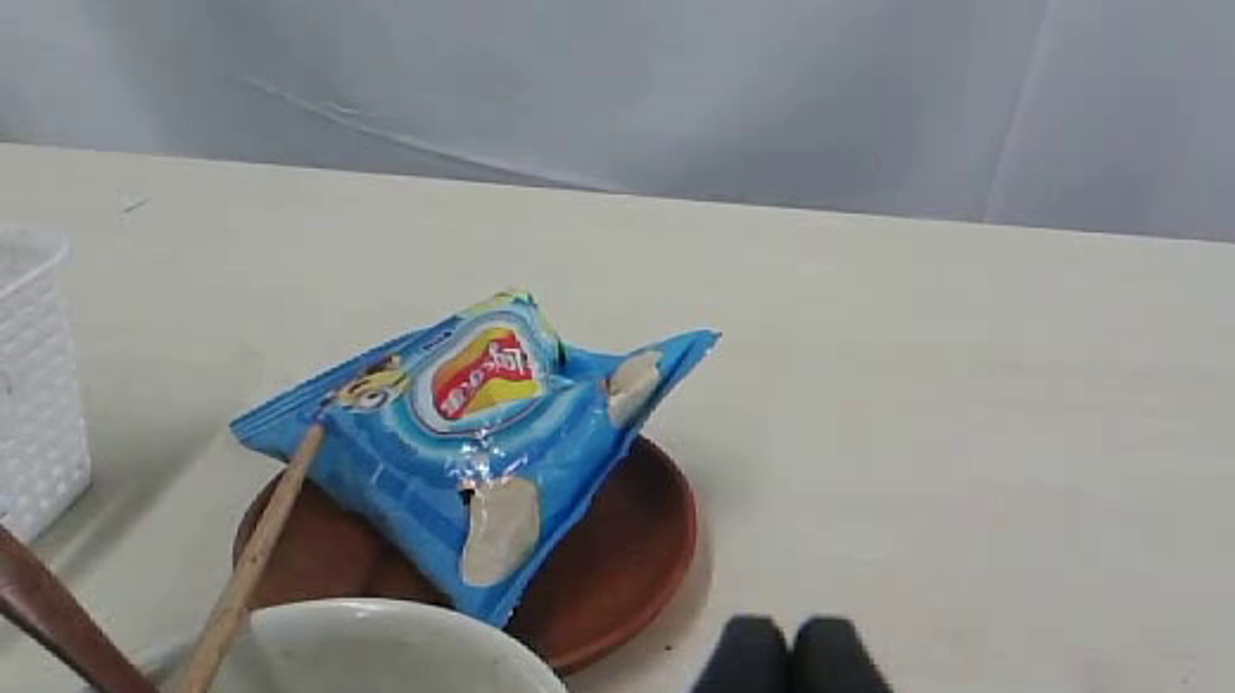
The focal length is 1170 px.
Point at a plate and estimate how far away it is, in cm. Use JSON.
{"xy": [621, 563], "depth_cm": 39.9}
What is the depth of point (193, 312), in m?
0.544
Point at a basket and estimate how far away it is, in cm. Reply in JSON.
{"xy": [43, 449], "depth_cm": 40.0}
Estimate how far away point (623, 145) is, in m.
0.938
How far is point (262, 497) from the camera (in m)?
0.410
